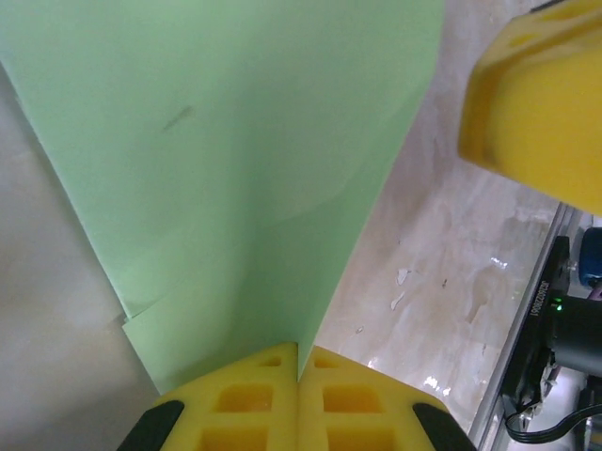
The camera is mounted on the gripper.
### In the actual world, the surface at (x=126, y=195) is how far from the surface at (x=587, y=275), in mm?
566 mm.

### Can you tell how far the surface at (x=199, y=166) is from the camera, in mm?
81 mm.

### How far away from the viewer does the surface at (x=101, y=83) sit, in mm?
65 mm.

